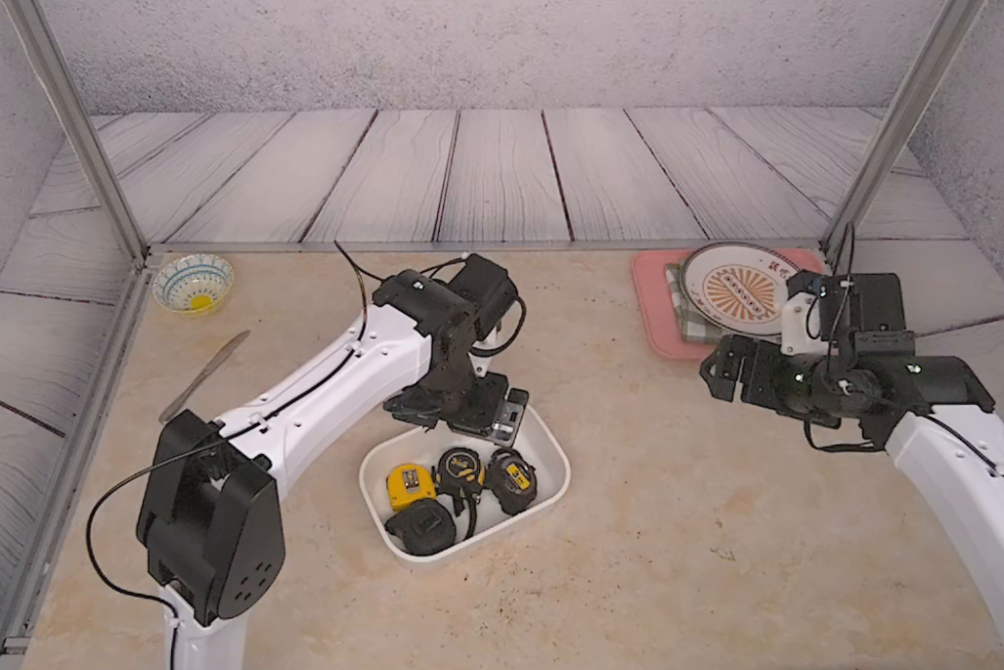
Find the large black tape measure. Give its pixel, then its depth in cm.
(426, 526), 87.9 cm
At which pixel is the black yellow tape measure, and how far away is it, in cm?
(512, 482), 91.8 cm
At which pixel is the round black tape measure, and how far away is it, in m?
(460, 472), 0.930 m
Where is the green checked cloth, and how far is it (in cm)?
(692, 329), 110.6 cm
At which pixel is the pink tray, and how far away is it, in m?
(652, 303), 1.153 m
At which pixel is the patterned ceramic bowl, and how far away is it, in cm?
(191, 284), 116.4 cm
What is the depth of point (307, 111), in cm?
108.7
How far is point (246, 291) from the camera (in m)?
1.182
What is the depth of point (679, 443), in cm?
100.6
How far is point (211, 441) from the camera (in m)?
0.500
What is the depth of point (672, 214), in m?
1.237
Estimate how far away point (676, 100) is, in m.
1.077
